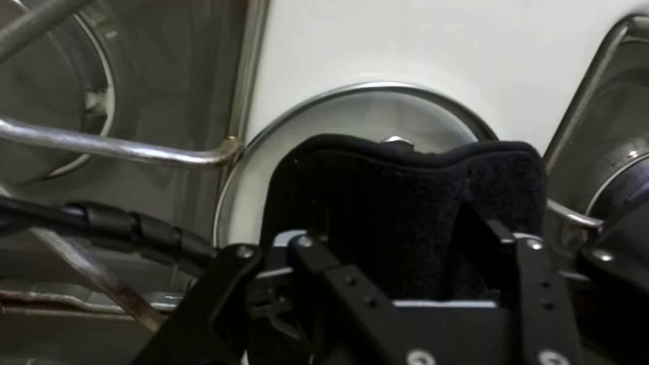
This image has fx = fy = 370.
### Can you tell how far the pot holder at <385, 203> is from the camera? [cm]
15.2 cm

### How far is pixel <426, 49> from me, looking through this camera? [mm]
179 mm

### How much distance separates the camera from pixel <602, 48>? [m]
0.194 m

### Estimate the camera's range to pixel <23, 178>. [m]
0.171 m

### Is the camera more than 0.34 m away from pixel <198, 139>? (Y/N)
N

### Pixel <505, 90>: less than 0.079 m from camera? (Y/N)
N

